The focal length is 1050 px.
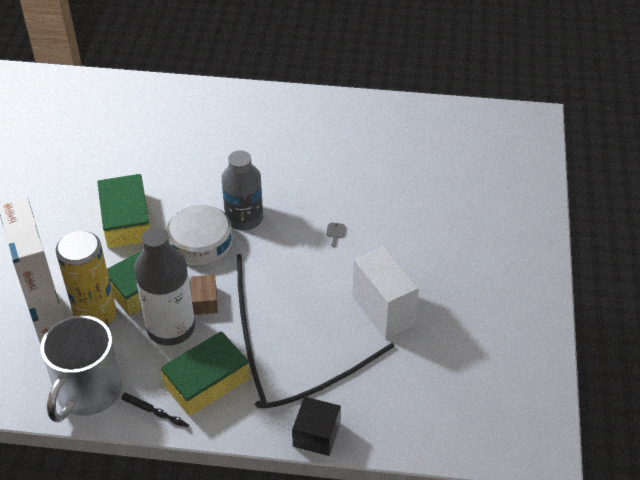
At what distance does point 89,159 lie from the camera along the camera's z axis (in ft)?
4.969

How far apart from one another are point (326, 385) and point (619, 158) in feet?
4.750

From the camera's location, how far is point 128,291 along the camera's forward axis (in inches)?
51.09

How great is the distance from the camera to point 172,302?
1234 mm

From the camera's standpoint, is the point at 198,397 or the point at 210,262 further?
the point at 210,262

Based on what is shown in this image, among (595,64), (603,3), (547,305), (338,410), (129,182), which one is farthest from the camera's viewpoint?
(603,3)

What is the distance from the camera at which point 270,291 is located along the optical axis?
1350 millimetres

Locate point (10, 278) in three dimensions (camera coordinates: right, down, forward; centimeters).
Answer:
(-40.4, 5.0, 136.5)

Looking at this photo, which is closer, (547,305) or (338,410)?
(338,410)

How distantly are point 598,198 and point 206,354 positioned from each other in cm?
139.1

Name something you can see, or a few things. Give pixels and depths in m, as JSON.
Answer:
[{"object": "block", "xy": [204, 294], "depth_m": 1.313}, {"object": "mug", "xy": [75, 353], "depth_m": 1.255}]

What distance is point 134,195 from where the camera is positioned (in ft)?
4.623

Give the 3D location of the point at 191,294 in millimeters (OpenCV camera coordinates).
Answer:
(-161, 68, 1313)

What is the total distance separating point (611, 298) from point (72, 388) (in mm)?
1335

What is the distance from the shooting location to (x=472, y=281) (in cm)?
136.1

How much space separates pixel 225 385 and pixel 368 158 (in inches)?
17.53

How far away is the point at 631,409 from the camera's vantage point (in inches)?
78.65

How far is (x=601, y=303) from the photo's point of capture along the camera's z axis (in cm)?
217.0
